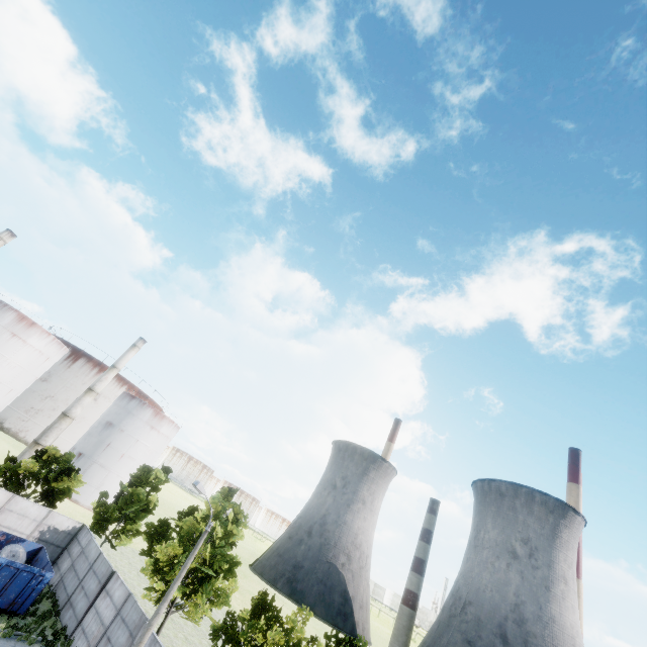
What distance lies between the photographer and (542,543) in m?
69.6

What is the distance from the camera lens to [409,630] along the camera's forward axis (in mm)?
78750

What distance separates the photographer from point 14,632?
17.4 metres

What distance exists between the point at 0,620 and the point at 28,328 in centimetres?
4163

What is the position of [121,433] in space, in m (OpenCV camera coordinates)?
(-34.93, 19.00, 56.03)

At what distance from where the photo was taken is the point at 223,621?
17781 mm

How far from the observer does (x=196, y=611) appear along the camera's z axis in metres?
19.9

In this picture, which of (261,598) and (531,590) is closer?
(261,598)

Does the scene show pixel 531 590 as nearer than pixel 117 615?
No

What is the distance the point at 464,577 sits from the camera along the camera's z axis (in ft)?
238

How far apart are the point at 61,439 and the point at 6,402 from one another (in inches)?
1478

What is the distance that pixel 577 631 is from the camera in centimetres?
6250

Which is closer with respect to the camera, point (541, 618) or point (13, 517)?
point (13, 517)

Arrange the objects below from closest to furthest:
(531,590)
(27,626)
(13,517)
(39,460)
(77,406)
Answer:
(27,626) → (13,517) → (39,460) → (77,406) → (531,590)

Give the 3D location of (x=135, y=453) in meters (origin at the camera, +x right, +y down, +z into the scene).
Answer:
(-32.72, 22.66, 56.44)

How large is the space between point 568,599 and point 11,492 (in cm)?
9339

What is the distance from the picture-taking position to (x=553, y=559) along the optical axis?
6794 cm

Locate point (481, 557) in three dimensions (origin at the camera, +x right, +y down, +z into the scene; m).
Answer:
(35.40, 52.36, 72.38)

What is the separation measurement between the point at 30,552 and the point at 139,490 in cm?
801

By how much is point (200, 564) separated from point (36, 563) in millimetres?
11936

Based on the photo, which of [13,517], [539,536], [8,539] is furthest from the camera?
[539,536]

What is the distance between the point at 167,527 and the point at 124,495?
6147 mm

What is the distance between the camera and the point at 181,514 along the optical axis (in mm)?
28078
